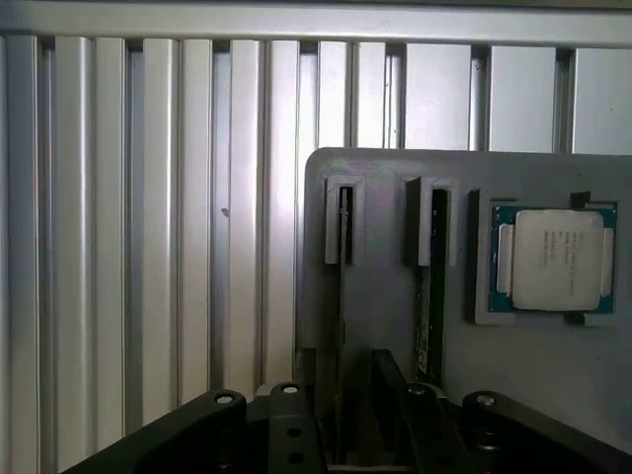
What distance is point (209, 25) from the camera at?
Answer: 17.8 centimetres.
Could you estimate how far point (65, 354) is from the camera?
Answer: Somewhere near 18.2 centimetres.
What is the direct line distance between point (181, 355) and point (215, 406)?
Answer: Close to 9.9 centimetres.
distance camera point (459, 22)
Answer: 17.9 centimetres or so.
